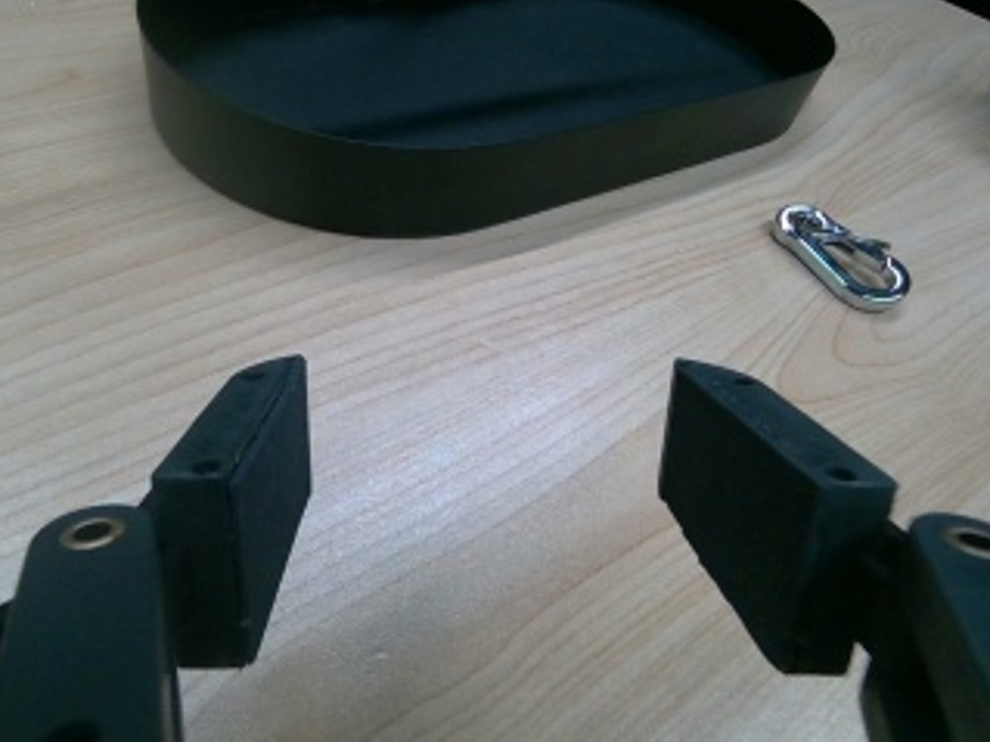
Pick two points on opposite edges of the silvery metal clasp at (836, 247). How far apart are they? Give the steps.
Real size ~ 4.7 cm
Edges: (790, 205), (896, 301)
Apparent size = sqrt((896 - 790)**2 + (301 - 205)**2) = 143 px
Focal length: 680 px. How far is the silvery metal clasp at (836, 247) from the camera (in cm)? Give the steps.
Depth = focal length * real size / apparent size = 680 * 4.7 / 143 = 22.3 cm
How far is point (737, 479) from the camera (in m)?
0.08
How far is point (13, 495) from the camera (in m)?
0.13
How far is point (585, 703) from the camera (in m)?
0.12
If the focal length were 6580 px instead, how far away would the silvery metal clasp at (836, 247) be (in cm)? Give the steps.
Depth = focal length * real size / apparent size = 6580 * 4.7 / 143 = 216.3 cm
